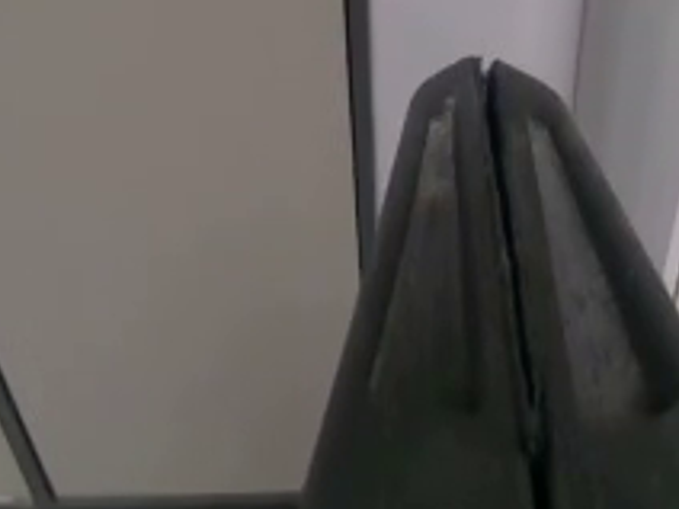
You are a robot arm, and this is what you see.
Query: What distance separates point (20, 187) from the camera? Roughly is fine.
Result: Roughly 56 centimetres from the viewpoint.
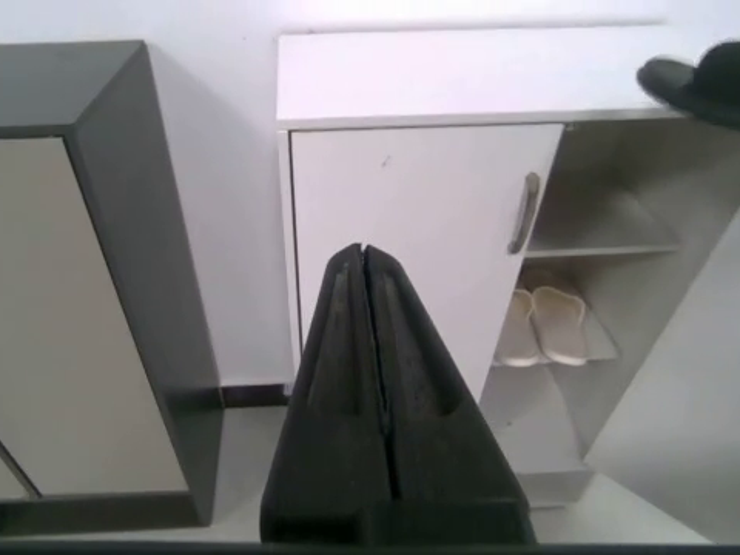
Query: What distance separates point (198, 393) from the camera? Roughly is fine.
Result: Roughly 79 centimetres from the viewpoint.
